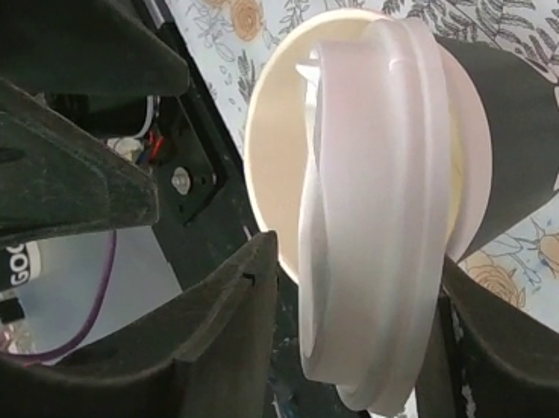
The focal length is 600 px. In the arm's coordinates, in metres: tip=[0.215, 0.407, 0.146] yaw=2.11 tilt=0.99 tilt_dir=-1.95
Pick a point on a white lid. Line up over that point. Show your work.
White lid: at (373, 221)
Where the gripper would land: (554, 184)
Gap right in the image ≈ 0.034 m, ignoring height (the point only appears left of the landing spot because of the viewpoint)
Gap up in the image ≈ 0.017 m, ignoring height (the point only appears below the landing spot because of the viewpoint)
Image right, in the arm's axes = (cos(yaw), sin(yaw)) = (cos(2.11), sin(2.11)) = (-0.513, 0.858)
Image up, in the arm's axes = (-sin(yaw), cos(yaw)) = (-0.858, -0.513)
Move = gap right · image right + gap up · image up = 0.034 · (-0.513, 0.858) + 0.017 · (-0.858, -0.513) = (-0.032, 0.020) m
New position = tip + move = (0.215, 0.407) + (-0.032, 0.020) = (0.183, 0.427) m
Length of the move = √((-0.032)² + 0.020²) = 0.038 m
Lined up to begin with (within 0.02 m)? 0.038 ≥ 0.02, so no
